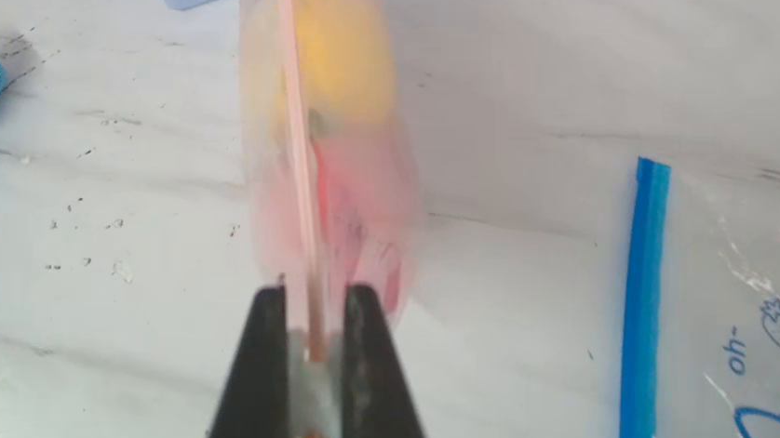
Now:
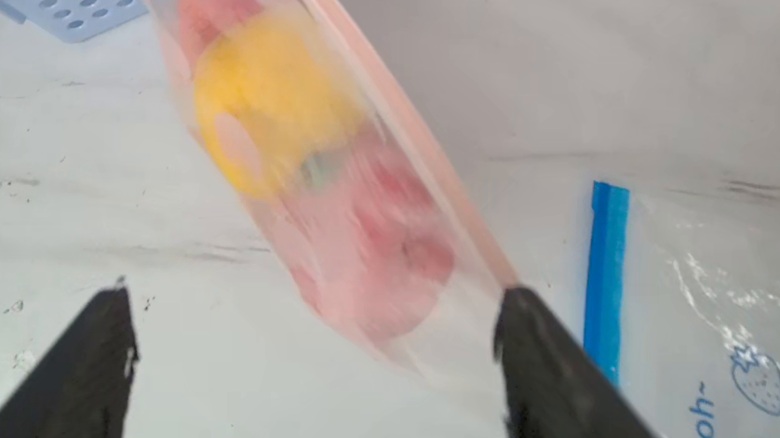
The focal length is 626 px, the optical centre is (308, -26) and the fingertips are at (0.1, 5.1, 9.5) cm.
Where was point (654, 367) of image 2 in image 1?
[690, 314]
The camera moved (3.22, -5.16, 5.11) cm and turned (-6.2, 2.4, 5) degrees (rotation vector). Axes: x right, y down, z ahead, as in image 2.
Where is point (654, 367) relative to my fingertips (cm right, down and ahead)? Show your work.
Match in image 1: (690, 314)
Lens distortion: small
Without the rotation = (690, 314) rotated by (6.2, -2.4, -5) degrees = (661, 194)
Parallax in y = 194 − 367 = -173 px
Pixels from centre = 194 − (-26) = 220 px
Depth = (focal length × move down − pixels from centre × move ahead) / parallax = (626 × (-5.16) − 220 × 5.11) / (-173) = (-3230.16 − 1124.2) / (-173) = -4354.36 / (-173) = 25.2 cm
Right of the camera ≈ 14.0 cm
Down from the camera ≈ 14.9 cm
Offset = (right, down, depth) − fingertips = (14.0, 14.9, 25.2) − (0.1, 5.1, 9.5) = (13.9, 9.8, 15.7) cm
If I closed now, would that point be between the fingertips? no
